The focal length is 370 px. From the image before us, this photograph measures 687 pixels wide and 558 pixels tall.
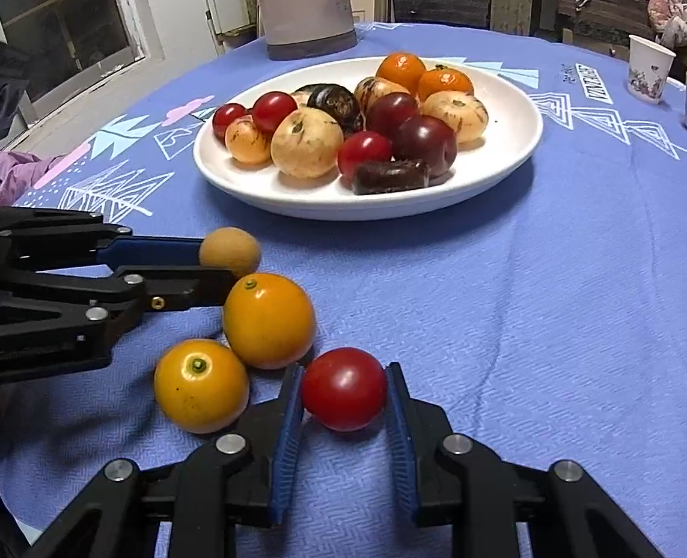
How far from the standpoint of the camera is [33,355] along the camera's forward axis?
0.08 metres

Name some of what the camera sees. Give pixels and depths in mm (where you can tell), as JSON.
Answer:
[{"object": "small tan fruit", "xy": [231, 251], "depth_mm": 165}, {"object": "paper cup", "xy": [648, 69]}, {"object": "white plate", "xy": [516, 141]}]

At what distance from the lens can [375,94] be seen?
24.6 cm

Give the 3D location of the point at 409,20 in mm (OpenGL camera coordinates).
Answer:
(269, 1059, -1227)

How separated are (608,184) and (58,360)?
12.56 inches

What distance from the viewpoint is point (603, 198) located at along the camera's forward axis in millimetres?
203

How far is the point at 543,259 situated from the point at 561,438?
0.10 m

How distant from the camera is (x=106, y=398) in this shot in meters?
0.15

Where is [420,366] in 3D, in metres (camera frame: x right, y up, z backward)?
(0.031, -0.035, -0.146)

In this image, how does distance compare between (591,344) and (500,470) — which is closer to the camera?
(500,470)

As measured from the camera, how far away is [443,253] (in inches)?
7.35

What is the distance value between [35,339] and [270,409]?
0.07 m

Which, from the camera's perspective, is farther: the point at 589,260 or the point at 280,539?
the point at 589,260

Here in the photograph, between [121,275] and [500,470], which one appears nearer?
[500,470]

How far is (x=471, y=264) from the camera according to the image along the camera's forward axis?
17.9cm

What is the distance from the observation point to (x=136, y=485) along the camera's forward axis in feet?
0.20

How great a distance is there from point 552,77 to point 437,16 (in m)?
1.11

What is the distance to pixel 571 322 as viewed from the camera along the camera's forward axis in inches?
5.77
